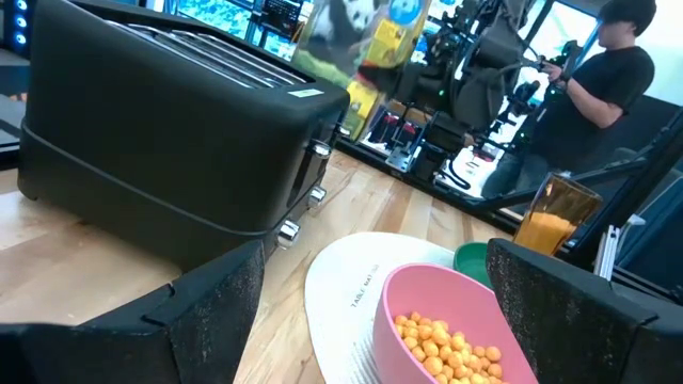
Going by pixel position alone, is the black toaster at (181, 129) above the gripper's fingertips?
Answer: Yes.
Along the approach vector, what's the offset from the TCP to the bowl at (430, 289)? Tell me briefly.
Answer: About 179 mm, forward only.
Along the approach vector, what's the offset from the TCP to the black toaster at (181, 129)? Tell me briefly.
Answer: About 144 mm, forward only.
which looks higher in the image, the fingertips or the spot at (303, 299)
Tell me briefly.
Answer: The fingertips are higher in the image.
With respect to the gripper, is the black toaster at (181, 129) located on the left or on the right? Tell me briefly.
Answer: Left for the black toaster at (181, 129).
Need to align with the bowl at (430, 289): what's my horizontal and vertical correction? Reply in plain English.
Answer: 70 mm right and 139 mm down in the gripper's own frame.
